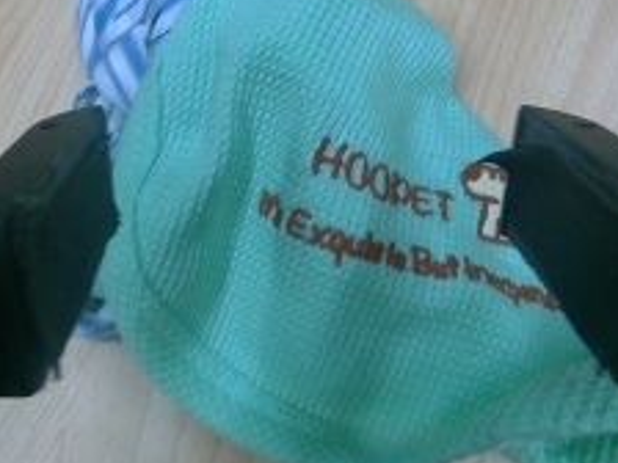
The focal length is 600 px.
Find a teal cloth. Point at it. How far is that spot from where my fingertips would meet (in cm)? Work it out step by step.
Where the fingertips would meet: at (321, 165), depth: about 11.2 cm
Teal cloth: at (376, 367), depth: about 14.7 cm
Ahead = object depth - fingertip depth = 14.7 - 11.2 = 3.5 cm
Right of the fingertips: about 1.7 cm
Down from the fingertips: about 5.0 cm
Straight-line distance = sqrt(ahead^2 + right^2 + down^2) = sqrt(3.5^2 + 1.7^2 + 5.0^2) = 6.3 cm
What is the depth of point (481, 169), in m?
0.17
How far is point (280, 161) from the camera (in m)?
0.15
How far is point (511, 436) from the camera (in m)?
0.14
